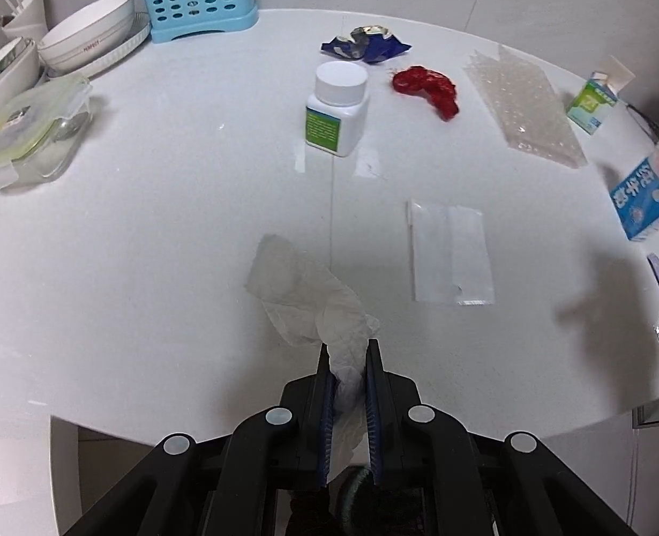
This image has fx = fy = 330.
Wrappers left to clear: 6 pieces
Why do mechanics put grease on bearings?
Grease reduces friction and wear between the moving parts.
Under 10 inches from the camera, the white pill bottle at pixel [337, 109]? Answer yes or no.
Yes.
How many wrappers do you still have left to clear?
I still have 6 pieces left to clear.
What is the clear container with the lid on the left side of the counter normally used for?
Storing food
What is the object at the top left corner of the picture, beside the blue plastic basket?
It is a stack of white bowls.
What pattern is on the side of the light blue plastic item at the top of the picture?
Rows of small holes
